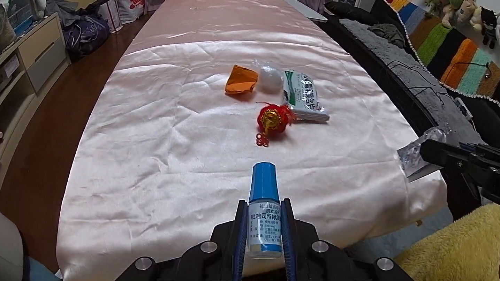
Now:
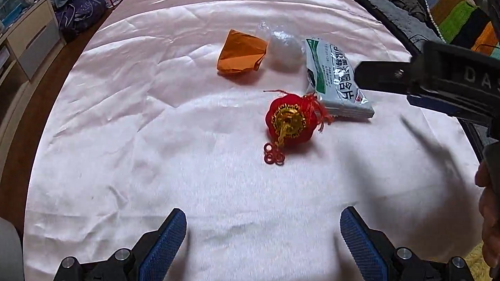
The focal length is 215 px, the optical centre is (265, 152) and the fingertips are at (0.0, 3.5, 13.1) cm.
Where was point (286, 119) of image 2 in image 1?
[269, 117]
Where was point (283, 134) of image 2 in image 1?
[267, 126]
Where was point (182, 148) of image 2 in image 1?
[204, 137]
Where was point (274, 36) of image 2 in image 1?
[263, 69]
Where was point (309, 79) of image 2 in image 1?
[284, 97]
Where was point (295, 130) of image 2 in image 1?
[275, 124]
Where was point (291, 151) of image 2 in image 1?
[272, 138]
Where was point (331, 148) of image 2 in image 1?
[298, 139]
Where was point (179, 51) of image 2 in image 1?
[196, 77]
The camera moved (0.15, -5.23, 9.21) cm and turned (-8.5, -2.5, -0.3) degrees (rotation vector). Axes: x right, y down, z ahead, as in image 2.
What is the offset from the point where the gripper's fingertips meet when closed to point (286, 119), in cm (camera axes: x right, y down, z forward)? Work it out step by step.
Match in image 1: (269, 117)
Lens distortion: small
With the camera's turn undone = (269, 117) rotated by (8.5, 2.5, 0.3) degrees = (279, 83)
Parallax in y = 83 - 119 = -36 px
Pixels from centre = 83 - 152 = -69 px
Depth = (focal length × move down - pixels from centre × move ahead) / parallax = (215 × (-5.23) - (-69) × 9.21) / (-36) = (-1124.45 - (-635.49)) / (-36) = -488.96 / (-36) = 13.6 cm
Right of the camera = (x - centre x) × depth / focal length = (286 - 265) × 13.6 / 215 = 1.3 cm
Down from the camera = (y - centre y) × depth / focal length = (119 - 152) × 13.6 / 215 = -2.1 cm
From the fingertips = (right, down, depth) - fingertips = (1.3, -2.1, 13.6) - (0.0, 3.5, 13.1) = (1.3, -5.6, 0.5) cm
Between the fingers? no
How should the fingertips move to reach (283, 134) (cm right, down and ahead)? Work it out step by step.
Match in image 1: (267, 126)
Lens distortion: small
With the camera's turn undone = (267, 126) rotated by (8.5, 2.5, 0.3) degrees = (277, 93)
Parallax in y = 93 - 134 = -41 px
Pixels from centre = 93 - 152 = -59 px
Depth = (focal length × move down - pixels from centre × move ahead) / parallax = (215 × (-5.23) - (-59) × 9.21) / (-41) = (-1124.45 - (-543.39)) / (-41) = -581.06 / (-41) = 14.2 cm
Right of the camera = (x - centre x) × depth / focal length = (283 - 265) × 14.2 / 215 = 1.2 cm
Down from the camera = (y - centre y) × depth / focal length = (134 - 152) × 14.2 / 215 = -1.2 cm
From the fingertips = (right, down, depth) - fingertips = (1.2, -1.2, 14.2) - (0.0, 3.5, 13.1) = (1.2, -4.7, 1.1) cm
Between the fingers? no
